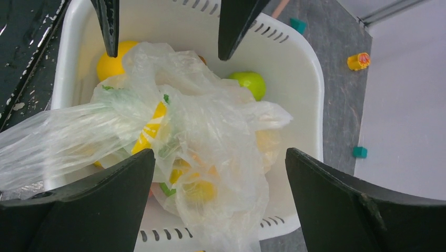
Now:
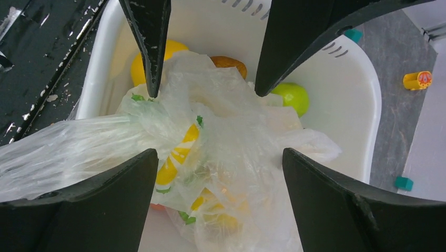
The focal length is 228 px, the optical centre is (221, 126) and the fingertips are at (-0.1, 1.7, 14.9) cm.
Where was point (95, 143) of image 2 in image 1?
[76, 129]
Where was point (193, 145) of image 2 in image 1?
[162, 120]
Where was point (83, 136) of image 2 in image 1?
[65, 124]
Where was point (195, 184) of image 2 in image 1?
[168, 154]
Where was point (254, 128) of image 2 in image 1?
[216, 101]
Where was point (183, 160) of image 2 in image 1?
[155, 134]
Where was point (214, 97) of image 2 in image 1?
[178, 78]
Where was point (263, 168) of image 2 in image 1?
[226, 133]
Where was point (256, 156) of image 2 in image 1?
[220, 124]
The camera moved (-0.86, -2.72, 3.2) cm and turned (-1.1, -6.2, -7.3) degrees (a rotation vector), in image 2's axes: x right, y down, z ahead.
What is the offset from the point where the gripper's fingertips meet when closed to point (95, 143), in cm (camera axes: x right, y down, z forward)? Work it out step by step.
Match in image 1: (76, 129)
Lens distortion: small
With the camera's turn undone = (76, 129) rotated by (1.1, 6.2, 7.3) degrees = (109, 109)
Shift in y = 109 − 143 = -34 px
Pixels from centre = 109 − 126 = -17 px
Depth = (focal length × move down − pixels from centre × move ahead) / shift = (228 × (-2.72) − (-17) × 3.2) / (-34) = (-620.16 − (-54.4)) / (-34) = -565.76 / (-34) = 16.6 cm
Right of the camera = (x − centre x) × depth / focal length = (95 − 221) × 16.6 / 228 = -9.2 cm
Down from the camera = (y − centre y) × depth / focal length = (143 − 126) × 16.6 / 228 = 1.2 cm
From the fingertips = (right, down, depth) − fingertips = (-9.2, 1.2, 16.6) − (-0.1, 1.7, 14.9) = (-9.1, -0.5, 1.7) cm
Between the fingers? no
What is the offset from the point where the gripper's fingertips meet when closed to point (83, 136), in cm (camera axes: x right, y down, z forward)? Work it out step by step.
Match in image 1: (65, 124)
Lens distortion: small
With the camera's turn undone = (65, 124) rotated by (1.1, 6.2, 7.3) degrees = (100, 103)
Shift in y = 103 − 136 = -33 px
Pixels from centre = 103 − 126 = -23 px
Depth = (focal length × move down − pixels from centre × move ahead) / shift = (228 × (-2.72) − (-23) × 3.2) / (-33) = (-620.16 − (-73.6)) / (-33) = -546.56 / (-33) = 16.6 cm
Right of the camera = (x − centre x) × depth / focal length = (83 − 221) × 16.6 / 228 = -10.0 cm
Down from the camera = (y − centre y) × depth / focal length = (136 − 126) × 16.6 / 228 = 0.7 cm
From the fingertips = (right, down, depth) − fingertips = (-10.0, 0.7, 16.6) − (-0.1, 1.7, 14.9) = (-9.9, -1.0, 1.7) cm
Between the fingers? no
